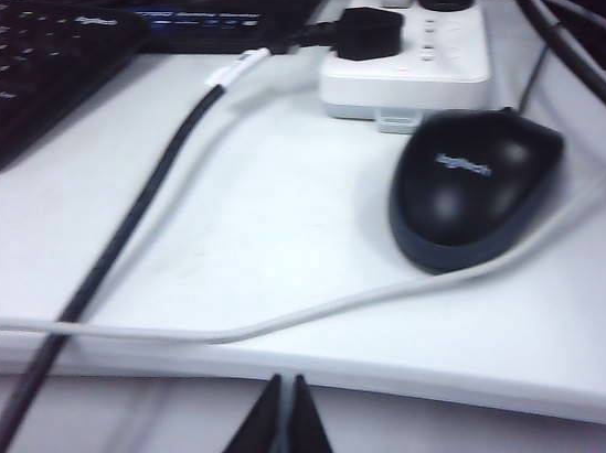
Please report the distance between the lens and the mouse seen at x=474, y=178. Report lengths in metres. around 0.197 m
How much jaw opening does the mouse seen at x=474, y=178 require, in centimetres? around 5.9 cm
